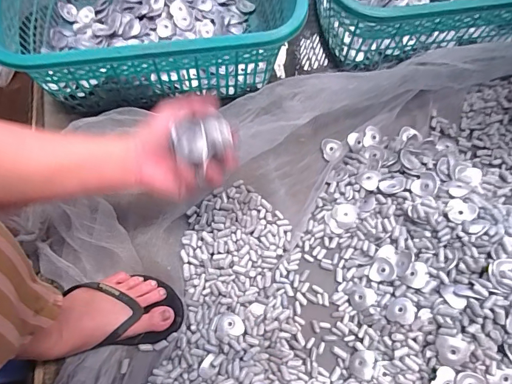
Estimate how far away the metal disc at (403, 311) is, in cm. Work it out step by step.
Edge pixels: (385, 311), (416, 310)
True span ≈ 4.0 cm
Span in the image = sqrt((416 - 385)^2 + (311 - 310)^2) = 31 px
Focal length ≈ 380 px
Depth = focal length * true span / span in the image = 380 * 4.0 / 31 = 49.0 cm
